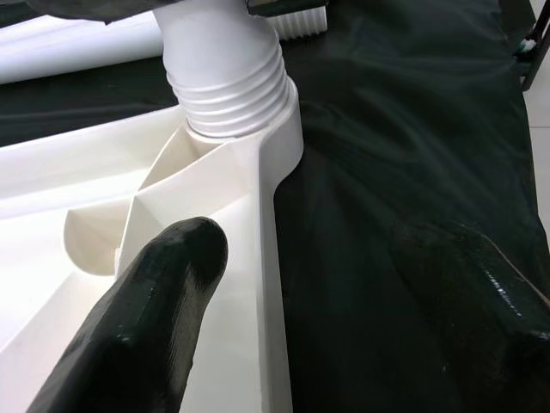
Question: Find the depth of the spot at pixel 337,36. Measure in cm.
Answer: 24.9 centimetres

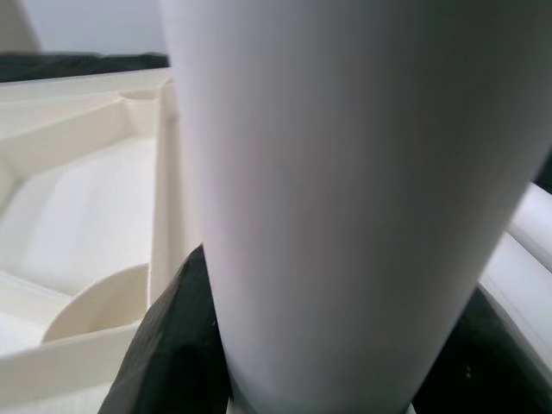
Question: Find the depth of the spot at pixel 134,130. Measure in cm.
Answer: 29.5 centimetres

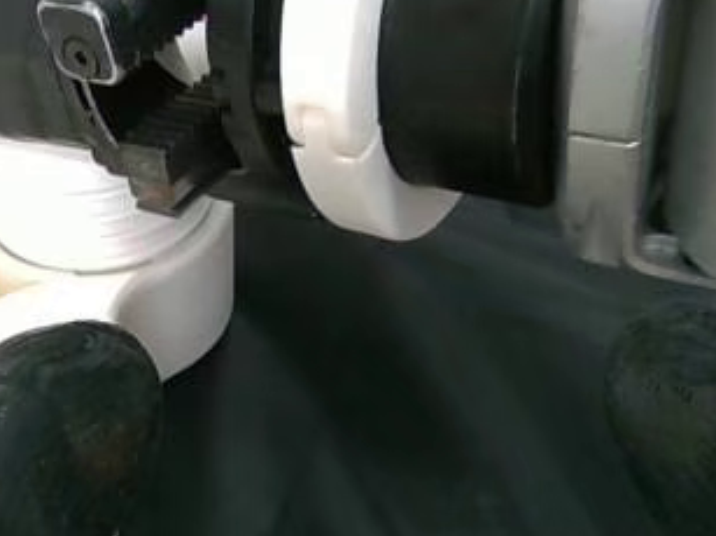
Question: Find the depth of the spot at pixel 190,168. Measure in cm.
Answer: 13.5 centimetres

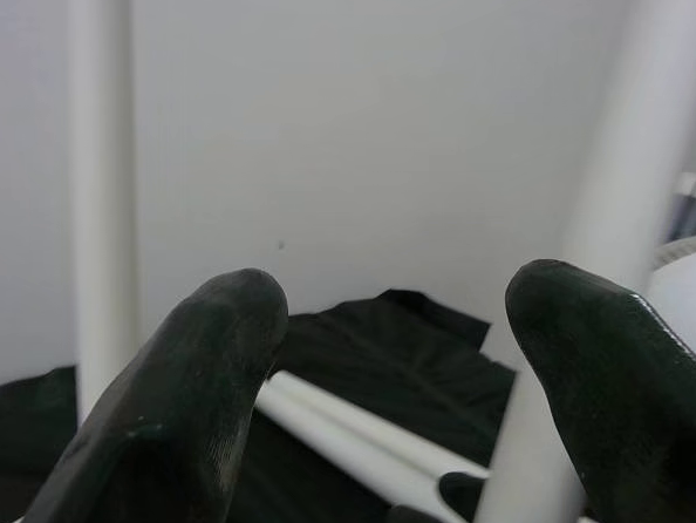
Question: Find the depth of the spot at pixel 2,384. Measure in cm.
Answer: 42.4 centimetres

